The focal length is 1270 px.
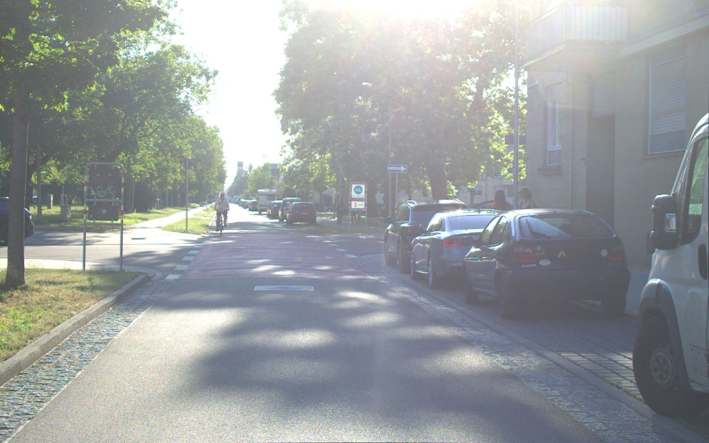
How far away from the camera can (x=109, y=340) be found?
13.3 metres

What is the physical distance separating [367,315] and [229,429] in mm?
8104

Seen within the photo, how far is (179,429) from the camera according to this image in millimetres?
8208

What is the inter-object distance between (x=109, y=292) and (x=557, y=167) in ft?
56.8

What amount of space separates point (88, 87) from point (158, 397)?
8.53 meters

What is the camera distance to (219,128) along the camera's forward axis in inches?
2803

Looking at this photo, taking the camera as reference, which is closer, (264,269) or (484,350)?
(484,350)

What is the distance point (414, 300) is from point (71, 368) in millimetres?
8954

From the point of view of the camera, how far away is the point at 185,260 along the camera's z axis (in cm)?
2977

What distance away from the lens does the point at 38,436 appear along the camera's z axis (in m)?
8.04

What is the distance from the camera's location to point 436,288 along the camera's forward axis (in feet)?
73.4

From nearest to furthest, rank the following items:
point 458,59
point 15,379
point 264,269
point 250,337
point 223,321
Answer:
point 15,379 → point 250,337 → point 223,321 → point 264,269 → point 458,59

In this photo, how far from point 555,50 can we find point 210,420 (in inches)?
850

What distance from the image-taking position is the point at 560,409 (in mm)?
9445

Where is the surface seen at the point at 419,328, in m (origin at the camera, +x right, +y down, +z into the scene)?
(0.80, 1.31, 14.96)

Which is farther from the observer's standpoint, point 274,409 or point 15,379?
point 15,379

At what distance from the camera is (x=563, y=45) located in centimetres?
2793

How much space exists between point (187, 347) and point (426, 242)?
38.7 ft

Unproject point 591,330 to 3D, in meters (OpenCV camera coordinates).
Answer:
(2.84, 1.33, 15.00)

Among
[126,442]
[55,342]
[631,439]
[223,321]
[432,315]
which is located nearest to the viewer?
[126,442]

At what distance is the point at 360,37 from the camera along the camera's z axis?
56.0 meters

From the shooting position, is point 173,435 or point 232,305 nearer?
point 173,435

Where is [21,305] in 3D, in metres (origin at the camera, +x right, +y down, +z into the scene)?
(-4.27, 1.14, 16.31)
